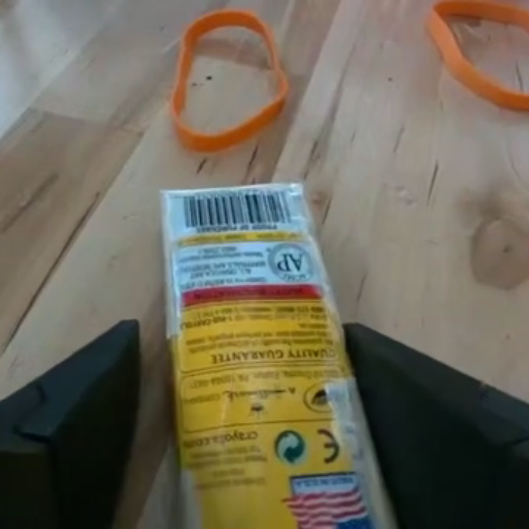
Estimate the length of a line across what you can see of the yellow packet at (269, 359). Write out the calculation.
Real size ≈ 3.5 cm
Edge pixels: (174, 368), (345, 353)
Apparent size = √((345 - 174)² + (368 - 353)²) = 172 px
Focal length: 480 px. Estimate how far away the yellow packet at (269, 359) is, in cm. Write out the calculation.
Depth = focal length · real size / apparent size = 480 · 3.5 / 172 = 9.8 cm
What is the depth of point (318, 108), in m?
0.159
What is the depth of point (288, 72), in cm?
17.0
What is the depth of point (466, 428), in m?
0.064
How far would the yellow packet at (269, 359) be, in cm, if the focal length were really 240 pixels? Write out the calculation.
Depth = focal length · real size / apparent size = 240 · 3.5 / 172 = 4.9 cm
